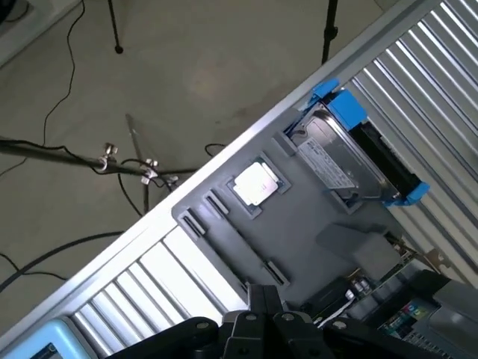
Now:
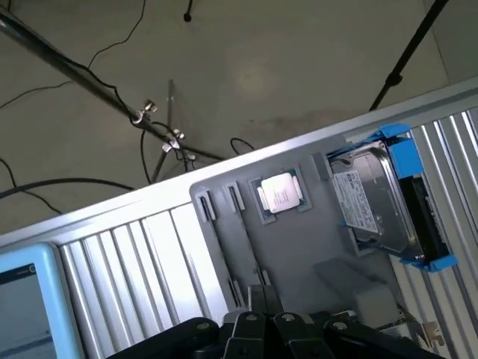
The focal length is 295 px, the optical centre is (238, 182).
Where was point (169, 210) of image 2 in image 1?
[161, 241]
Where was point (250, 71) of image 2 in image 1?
[198, 76]
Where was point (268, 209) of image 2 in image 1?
[251, 203]
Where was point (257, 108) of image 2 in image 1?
[218, 109]
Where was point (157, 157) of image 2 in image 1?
[141, 192]
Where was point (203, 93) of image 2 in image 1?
[162, 114]
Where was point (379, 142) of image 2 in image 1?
[318, 104]
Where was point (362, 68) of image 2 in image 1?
[301, 32]
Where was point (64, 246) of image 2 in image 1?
[76, 313]
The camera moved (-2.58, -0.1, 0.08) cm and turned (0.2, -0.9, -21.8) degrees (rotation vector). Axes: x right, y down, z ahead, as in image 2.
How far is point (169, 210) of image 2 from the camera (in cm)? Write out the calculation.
Same point in image 1: (161, 241)
Lens distortion: small
With the camera's turn undone = (161, 241) rotated by (-0.2, 0.9, 21.8) degrees = (149, 210)
Disparity in x = 149 - 169 = -20 px
Pixels from centre = 149 - 238 = -89 px
Depth = (focal length * move right - pixels from centre * move ahead) / disparity = (295 * (-2.58) - (-89) * 0.08) / (-20) = (-761.1 - (-7.12)) / (-20) = -753.98 / (-20) = 37.7 cm
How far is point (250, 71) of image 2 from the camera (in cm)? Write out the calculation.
Same point in image 1: (198, 76)
Lens distortion: small
With the camera's turn undone = (198, 76) rotated by (-0.2, 0.9, 21.8) degrees = (245, 71)
Disparity in x = 245 - 250 = -5 px, too small to triangulate
Depth by eye ~ 127.5 cm
